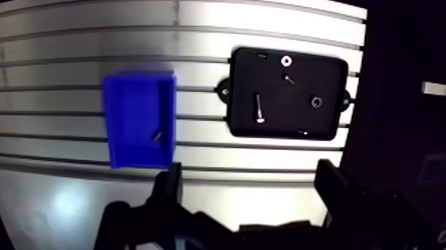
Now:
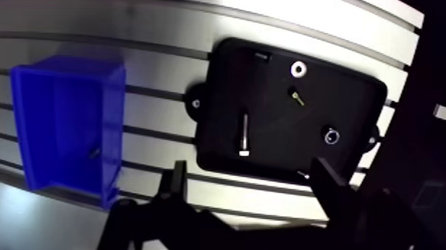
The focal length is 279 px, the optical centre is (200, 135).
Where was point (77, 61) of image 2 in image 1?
[142, 72]
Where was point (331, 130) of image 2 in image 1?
[315, 97]
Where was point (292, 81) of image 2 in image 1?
[283, 69]
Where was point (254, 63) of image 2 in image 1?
[258, 61]
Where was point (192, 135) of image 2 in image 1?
[224, 114]
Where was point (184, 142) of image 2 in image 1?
[218, 120]
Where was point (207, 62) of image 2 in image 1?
[229, 64]
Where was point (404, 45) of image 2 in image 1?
[356, 33]
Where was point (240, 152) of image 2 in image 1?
[258, 120]
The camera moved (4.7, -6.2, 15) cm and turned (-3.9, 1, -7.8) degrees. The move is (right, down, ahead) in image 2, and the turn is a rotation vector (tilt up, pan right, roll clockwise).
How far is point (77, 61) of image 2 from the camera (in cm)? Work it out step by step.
Match in image 1: (142, 72)
Lens distortion: too large to triangulate
Estimated depth ≈ 26.5 cm
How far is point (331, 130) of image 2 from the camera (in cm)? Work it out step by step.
Match in image 1: (315, 97)
Lens distortion: too large to triangulate
Estimated depth ≈ 29.1 cm
